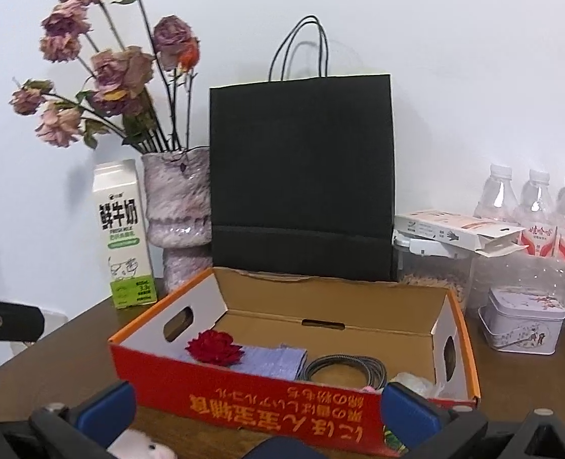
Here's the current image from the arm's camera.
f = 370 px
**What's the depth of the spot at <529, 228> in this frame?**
44 centimeters.

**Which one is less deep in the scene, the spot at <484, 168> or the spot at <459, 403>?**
The spot at <459, 403>.

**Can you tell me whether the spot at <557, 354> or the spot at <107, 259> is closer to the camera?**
The spot at <557, 354>.

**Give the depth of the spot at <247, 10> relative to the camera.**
56 centimeters.

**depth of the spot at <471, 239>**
39 centimeters.

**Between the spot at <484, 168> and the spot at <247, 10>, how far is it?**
45 centimeters.

